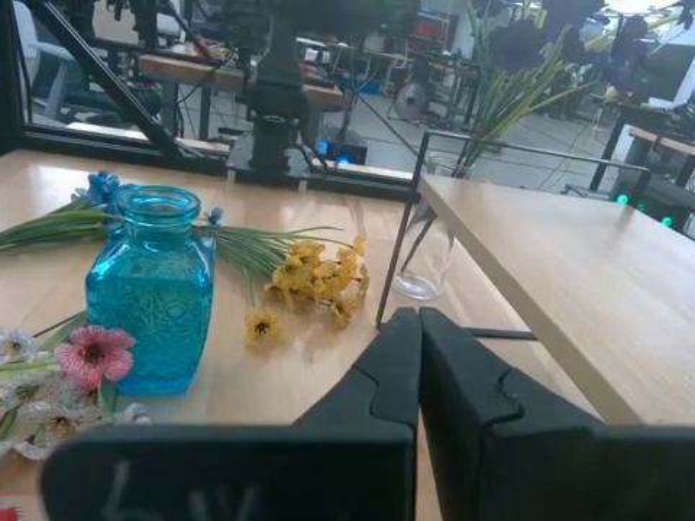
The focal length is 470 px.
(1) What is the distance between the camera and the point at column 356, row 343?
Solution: The point at column 356, row 343 sits about 396 mm away.
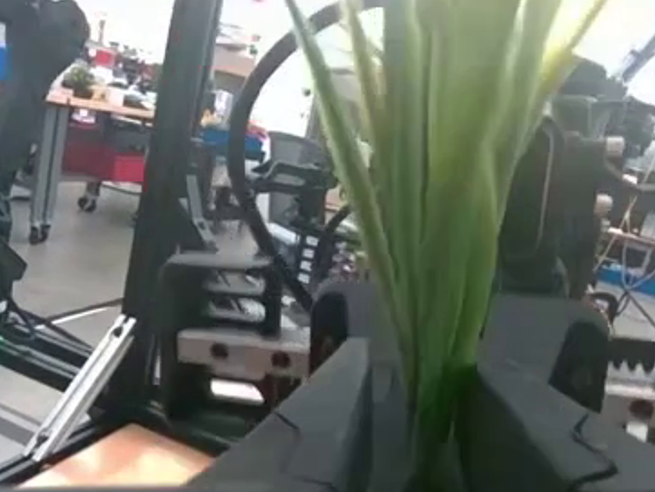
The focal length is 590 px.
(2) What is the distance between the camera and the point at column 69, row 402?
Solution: The point at column 69, row 402 sits about 544 mm away.
